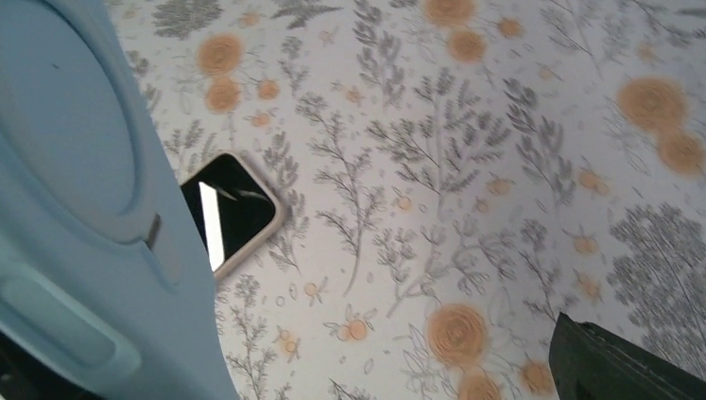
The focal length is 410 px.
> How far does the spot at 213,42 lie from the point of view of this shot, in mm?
352 millimetres
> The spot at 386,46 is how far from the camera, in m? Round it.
0.33 metres
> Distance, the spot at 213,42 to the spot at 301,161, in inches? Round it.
5 inches
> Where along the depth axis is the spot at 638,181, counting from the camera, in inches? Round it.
11 inches
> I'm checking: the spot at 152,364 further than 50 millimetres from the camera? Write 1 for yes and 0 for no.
1
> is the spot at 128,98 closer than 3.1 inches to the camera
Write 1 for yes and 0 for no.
0
